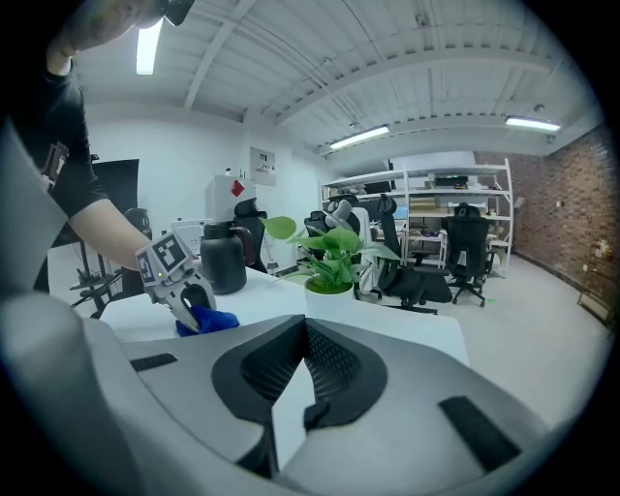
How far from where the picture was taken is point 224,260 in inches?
15.05

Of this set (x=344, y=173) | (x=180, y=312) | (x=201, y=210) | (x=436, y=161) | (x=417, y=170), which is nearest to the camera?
(x=180, y=312)

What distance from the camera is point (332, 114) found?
2.096 metres

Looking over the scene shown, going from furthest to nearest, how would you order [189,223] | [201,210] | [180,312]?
[201,210]
[189,223]
[180,312]

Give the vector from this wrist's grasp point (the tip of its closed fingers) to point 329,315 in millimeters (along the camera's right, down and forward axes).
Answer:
(43, 74, 139)

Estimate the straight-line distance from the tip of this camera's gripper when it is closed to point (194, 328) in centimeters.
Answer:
25.1

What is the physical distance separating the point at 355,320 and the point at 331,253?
15.3cm

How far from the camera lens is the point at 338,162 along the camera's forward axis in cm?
351.3

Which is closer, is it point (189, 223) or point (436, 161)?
point (189, 223)

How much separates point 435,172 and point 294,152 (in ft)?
9.178

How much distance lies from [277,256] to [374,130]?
8.903 ft

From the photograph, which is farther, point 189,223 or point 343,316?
point 189,223

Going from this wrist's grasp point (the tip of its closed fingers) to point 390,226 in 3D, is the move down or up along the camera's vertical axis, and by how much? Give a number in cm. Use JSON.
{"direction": "up", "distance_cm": 19.8}

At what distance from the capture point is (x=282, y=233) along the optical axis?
0.286 metres

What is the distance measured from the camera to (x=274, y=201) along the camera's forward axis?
233.9 cm

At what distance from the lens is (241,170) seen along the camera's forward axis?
5.704ft

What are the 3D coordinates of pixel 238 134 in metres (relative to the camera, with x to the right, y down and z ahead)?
(-1.122, -1.750, 1.856)

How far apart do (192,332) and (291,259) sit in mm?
2589

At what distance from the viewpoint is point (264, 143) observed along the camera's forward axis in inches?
80.61

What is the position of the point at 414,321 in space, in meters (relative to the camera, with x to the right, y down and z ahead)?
(0.213, 0.156, 0.240)

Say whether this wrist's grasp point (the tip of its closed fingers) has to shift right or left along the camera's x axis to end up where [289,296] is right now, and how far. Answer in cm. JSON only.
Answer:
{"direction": "left", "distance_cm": 5.0}

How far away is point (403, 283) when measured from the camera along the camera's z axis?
959mm

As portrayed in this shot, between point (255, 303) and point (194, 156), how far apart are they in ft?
7.315

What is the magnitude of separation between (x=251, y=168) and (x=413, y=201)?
8.866 ft

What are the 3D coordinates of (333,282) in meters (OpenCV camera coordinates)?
(0.044, 0.069, 0.261)

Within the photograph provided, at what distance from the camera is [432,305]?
1290 millimetres
